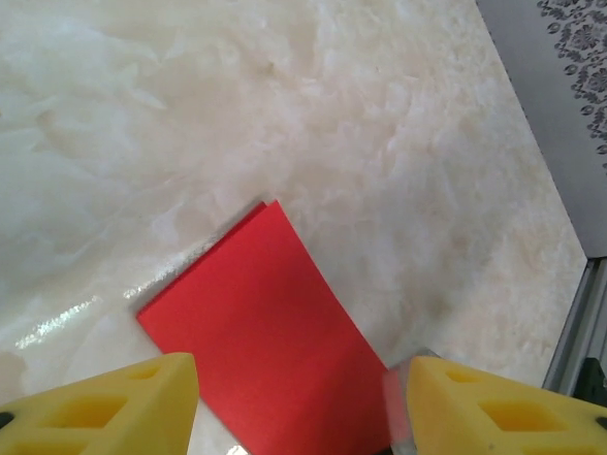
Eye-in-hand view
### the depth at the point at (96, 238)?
Maybe 17.1 centimetres.

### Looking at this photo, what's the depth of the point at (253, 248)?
Around 21.9 centimetres.

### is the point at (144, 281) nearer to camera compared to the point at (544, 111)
yes

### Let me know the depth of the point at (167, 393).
Close to 7.5 centimetres.

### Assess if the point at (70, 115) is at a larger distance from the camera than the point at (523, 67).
no

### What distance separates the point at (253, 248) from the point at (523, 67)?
54.4 centimetres

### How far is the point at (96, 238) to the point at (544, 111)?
Around 61.9 centimetres.

